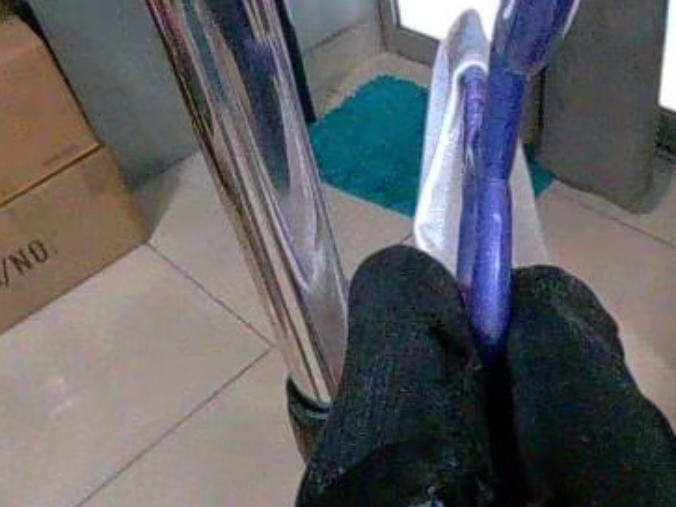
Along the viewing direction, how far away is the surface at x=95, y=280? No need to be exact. 1319 millimetres
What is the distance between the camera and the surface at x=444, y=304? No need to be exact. 77 millimetres
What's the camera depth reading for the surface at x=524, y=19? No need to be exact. 70 millimetres
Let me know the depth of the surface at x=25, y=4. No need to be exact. 1207 millimetres
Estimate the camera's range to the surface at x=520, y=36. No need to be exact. 72 millimetres
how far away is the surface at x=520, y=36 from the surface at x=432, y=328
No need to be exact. 30 millimetres
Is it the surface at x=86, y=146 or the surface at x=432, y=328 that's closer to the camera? the surface at x=432, y=328
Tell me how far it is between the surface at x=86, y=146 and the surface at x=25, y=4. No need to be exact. 237 millimetres
